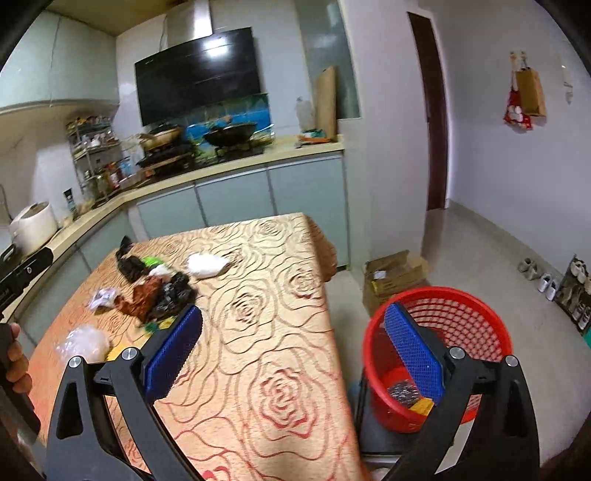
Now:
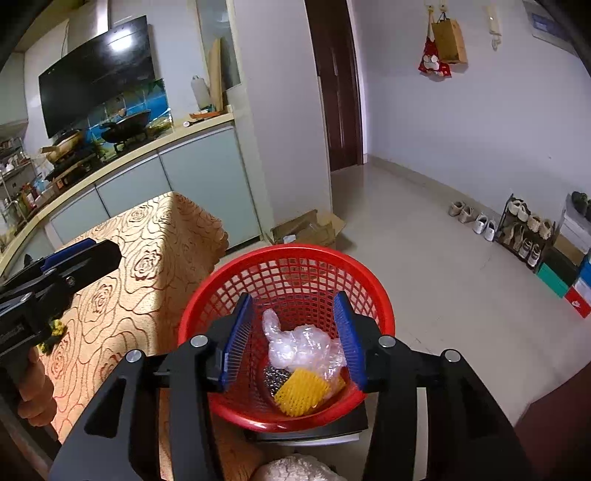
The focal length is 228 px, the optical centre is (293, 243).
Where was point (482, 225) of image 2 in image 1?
[546, 283]
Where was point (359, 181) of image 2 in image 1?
[440, 225]
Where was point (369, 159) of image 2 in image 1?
[451, 205]
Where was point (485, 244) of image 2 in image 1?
[545, 302]
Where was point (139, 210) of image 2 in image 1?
[268, 224]
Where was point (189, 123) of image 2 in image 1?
[300, 144]
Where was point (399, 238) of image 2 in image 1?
[473, 289]
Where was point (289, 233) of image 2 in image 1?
[380, 268]
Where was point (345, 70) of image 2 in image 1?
[436, 112]
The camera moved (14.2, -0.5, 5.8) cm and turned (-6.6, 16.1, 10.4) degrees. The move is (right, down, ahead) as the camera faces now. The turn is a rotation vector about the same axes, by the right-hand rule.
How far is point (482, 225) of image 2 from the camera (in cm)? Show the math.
Match in image 1: (546, 283)
Lens distortion: too large to triangulate
Estimated depth ≈ 108.9 cm
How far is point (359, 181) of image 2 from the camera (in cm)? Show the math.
Match in image 1: (440, 225)
Lens distortion: too large to triangulate
Estimated depth ≈ 187.3 cm
